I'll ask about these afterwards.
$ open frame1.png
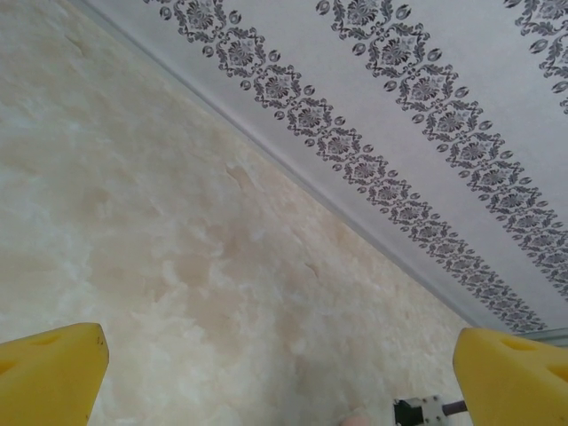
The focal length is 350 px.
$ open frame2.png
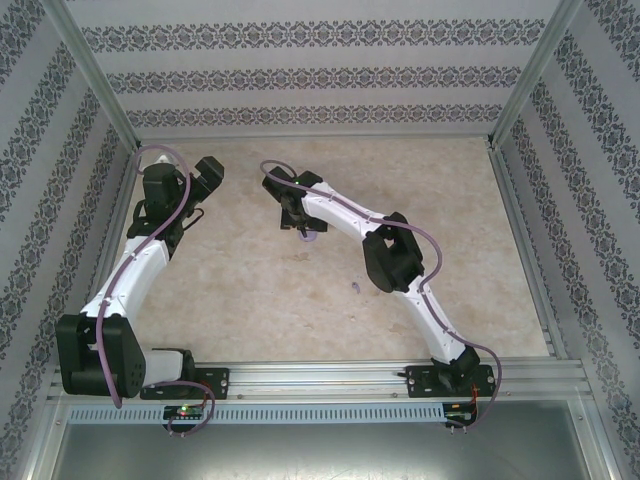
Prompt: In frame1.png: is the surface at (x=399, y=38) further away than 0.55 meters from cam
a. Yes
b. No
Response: b.

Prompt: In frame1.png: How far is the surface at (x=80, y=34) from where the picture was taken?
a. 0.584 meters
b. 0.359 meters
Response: b.

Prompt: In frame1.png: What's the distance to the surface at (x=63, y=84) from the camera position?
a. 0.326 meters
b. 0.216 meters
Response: a.

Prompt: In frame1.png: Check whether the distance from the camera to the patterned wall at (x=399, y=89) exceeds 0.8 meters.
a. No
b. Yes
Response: a.

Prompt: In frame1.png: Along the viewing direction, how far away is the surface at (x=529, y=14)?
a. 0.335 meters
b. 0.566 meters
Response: a.

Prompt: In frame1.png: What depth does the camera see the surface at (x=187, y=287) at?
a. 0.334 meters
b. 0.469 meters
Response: a.

